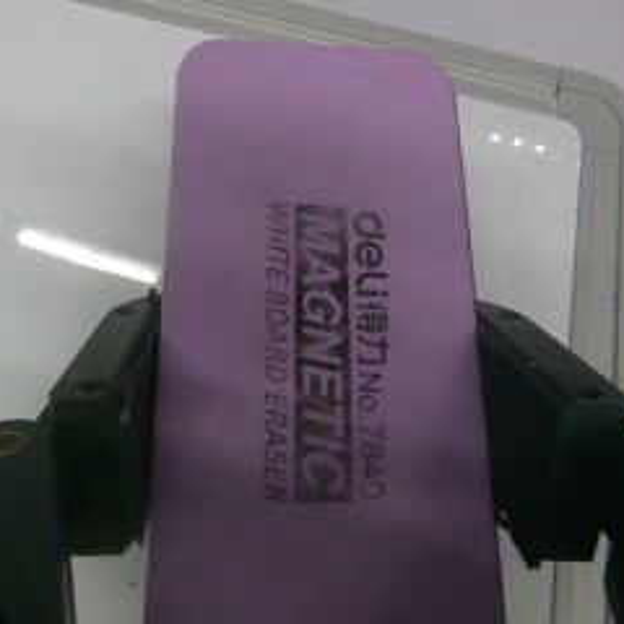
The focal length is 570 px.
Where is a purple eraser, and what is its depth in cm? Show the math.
Pixel: (321, 500)
Edge pixels: (162, 332), (474, 332)
Apparent span = 474 - 162 = 312 px
Real span: about 4.4 cm
Depth = focal length * real span / apparent span = 570 * 4.4 / 312 = 8.0 cm
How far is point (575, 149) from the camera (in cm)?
15.8
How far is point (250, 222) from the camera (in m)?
0.081
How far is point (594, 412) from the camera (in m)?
0.063
